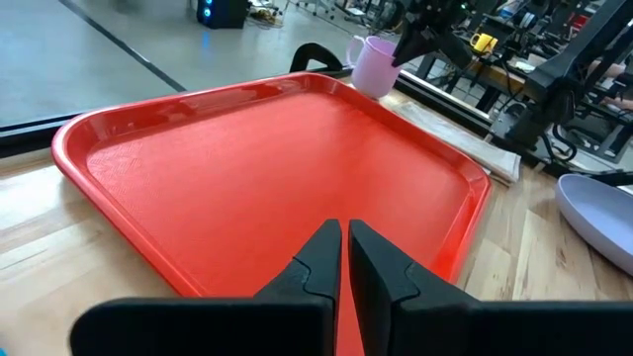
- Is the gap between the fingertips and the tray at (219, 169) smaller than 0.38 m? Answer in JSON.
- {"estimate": true}
